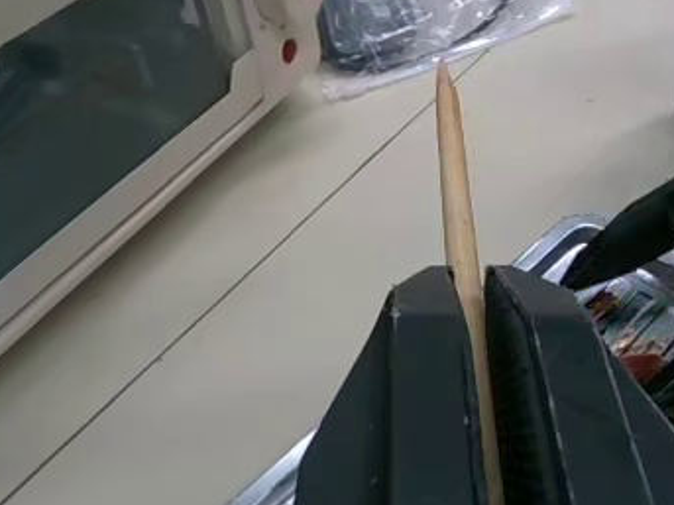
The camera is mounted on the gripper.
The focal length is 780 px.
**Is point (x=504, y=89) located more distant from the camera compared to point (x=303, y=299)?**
Yes.

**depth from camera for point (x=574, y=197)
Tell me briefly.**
From where the picture was taken, point (x=574, y=197) is about 0.357 m away.

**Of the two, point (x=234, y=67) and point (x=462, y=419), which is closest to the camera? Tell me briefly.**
In the depth comparison of point (x=234, y=67) and point (x=462, y=419), the closer one is point (x=462, y=419).

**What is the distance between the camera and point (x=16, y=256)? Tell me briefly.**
In this image, the depth of point (x=16, y=256) is roughly 0.306 m.

